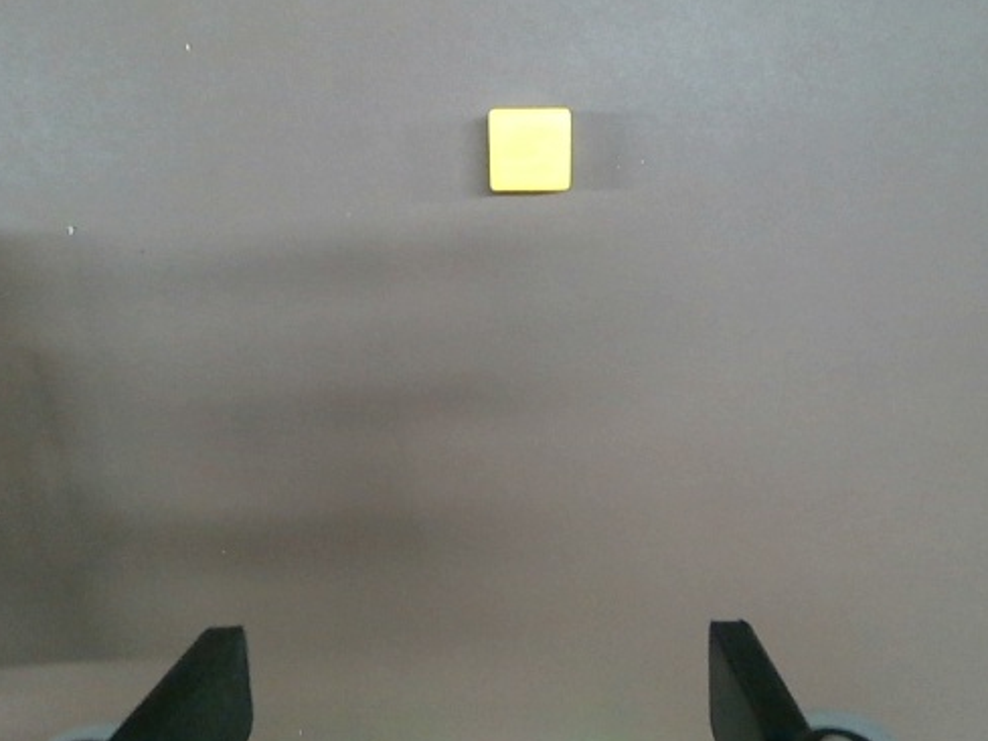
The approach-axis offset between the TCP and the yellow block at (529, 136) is 345 mm.
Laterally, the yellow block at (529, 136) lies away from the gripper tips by 13 mm right.
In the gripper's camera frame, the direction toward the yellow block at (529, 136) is up.
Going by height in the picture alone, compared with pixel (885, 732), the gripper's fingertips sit higher.
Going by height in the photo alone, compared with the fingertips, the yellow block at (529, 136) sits higher.
